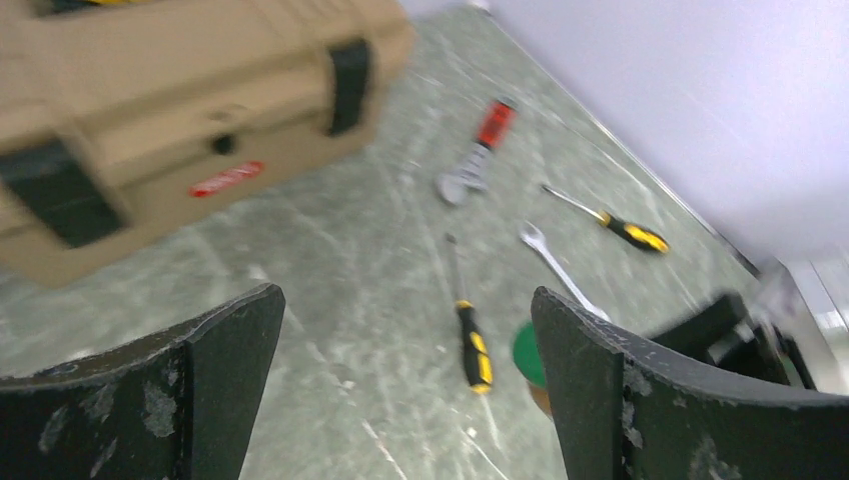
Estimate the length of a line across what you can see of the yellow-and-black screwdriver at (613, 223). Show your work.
Physical span ≈ 19.6 cm
Endpoints: (542, 188), (667, 250)
Apparent span = √((667 - 542)² + (250 - 188)²) = 140 px
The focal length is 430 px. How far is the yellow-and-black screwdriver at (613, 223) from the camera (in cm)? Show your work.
Depth = focal length × physical span / apparent span = 430 × 19.6 / 140 = 60.2 cm
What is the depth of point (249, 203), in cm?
53.1
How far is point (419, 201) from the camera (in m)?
0.590
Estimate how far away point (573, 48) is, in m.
0.774
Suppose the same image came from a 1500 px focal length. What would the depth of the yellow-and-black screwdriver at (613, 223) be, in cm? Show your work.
Depth = focal length × physical span / apparent span = 1500 × 19.6 / 140 = 210.0 cm
